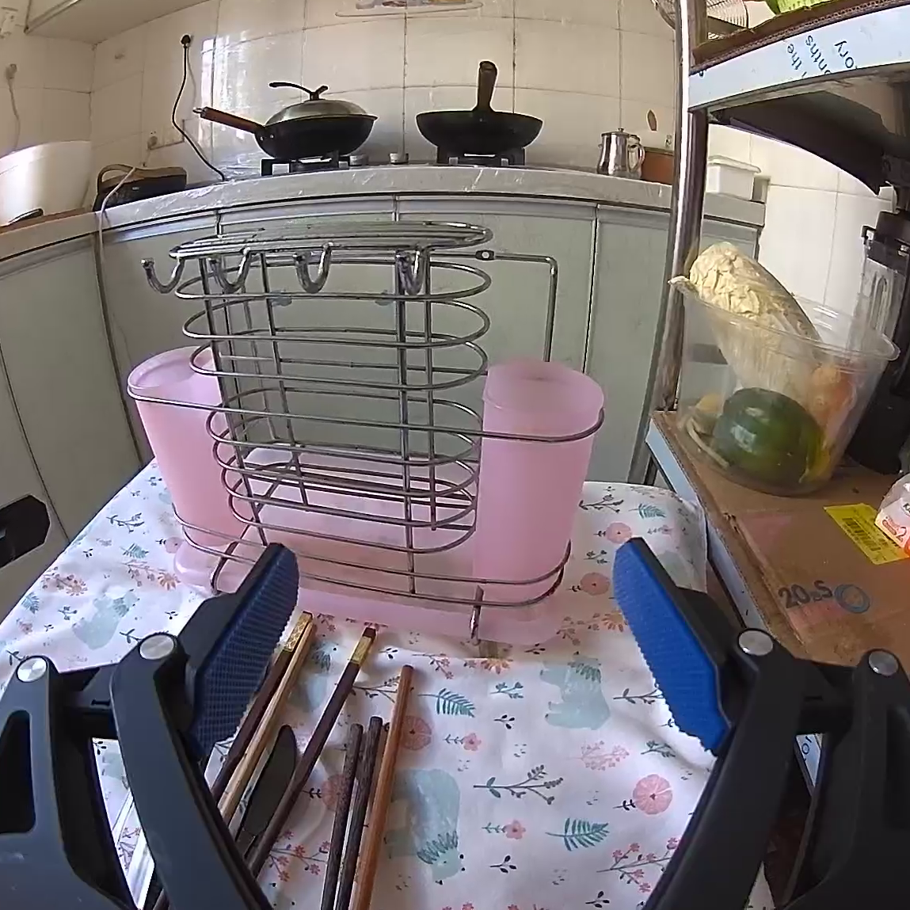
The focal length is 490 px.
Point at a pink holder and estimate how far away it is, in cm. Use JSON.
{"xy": [527, 467], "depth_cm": 22.0}
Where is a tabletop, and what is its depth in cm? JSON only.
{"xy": [543, 768], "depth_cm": 20.5}
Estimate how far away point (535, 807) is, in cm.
18.2
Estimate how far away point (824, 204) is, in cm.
62.4
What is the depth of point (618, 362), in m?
1.005
